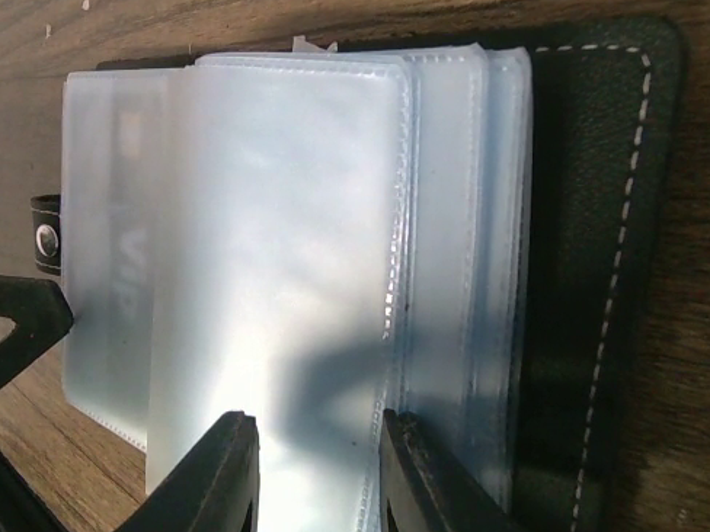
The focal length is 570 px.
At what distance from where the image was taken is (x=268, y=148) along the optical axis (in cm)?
9.2

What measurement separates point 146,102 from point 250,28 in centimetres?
3.0

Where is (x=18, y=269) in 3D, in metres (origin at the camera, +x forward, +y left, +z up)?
(0.237, 0.147, -0.002)

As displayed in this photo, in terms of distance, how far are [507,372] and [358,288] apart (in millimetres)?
24

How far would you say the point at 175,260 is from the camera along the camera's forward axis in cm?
11.1

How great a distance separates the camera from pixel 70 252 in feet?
0.508

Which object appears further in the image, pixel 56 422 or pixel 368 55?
pixel 56 422

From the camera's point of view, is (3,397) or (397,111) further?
(3,397)

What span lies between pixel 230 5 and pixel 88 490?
18.0 cm

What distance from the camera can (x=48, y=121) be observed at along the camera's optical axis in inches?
7.90

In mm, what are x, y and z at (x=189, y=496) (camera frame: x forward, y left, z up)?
(64, 19, -26)

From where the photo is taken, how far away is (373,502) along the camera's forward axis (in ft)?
0.317

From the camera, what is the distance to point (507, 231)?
76mm

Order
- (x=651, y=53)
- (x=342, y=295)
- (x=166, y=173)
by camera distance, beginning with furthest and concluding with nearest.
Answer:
(x=166, y=173) → (x=342, y=295) → (x=651, y=53)

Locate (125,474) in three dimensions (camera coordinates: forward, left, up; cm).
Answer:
(18.4, 7.6, -6.9)

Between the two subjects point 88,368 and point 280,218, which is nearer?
point 280,218

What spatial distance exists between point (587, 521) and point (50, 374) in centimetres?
21.0

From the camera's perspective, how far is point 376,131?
3.15 inches

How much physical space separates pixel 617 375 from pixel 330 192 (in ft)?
0.154

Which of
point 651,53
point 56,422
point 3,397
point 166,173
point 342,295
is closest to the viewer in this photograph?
point 651,53

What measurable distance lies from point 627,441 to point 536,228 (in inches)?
1.23

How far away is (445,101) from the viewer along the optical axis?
0.245ft

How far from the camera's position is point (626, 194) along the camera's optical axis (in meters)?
0.073
